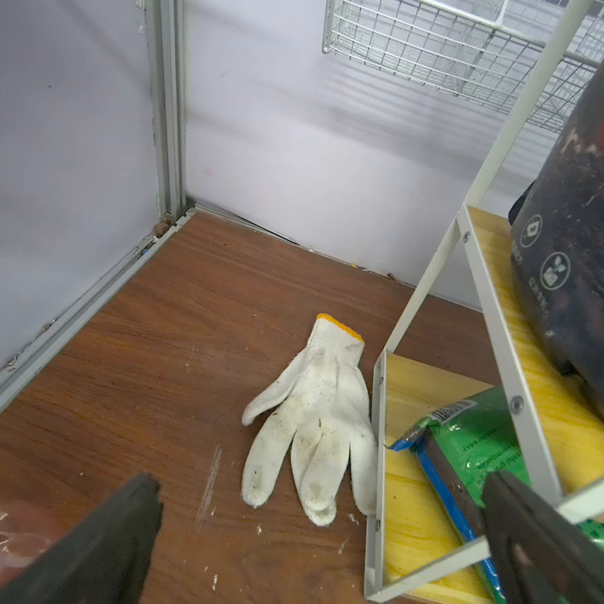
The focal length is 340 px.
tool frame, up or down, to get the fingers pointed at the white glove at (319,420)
down
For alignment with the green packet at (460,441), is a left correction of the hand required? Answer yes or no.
No.
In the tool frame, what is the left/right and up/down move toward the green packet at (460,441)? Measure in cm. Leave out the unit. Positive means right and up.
11, -11
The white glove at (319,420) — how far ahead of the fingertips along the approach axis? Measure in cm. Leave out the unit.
17
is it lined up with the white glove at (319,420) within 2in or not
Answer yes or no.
No.
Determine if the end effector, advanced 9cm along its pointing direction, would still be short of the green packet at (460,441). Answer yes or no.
Yes.
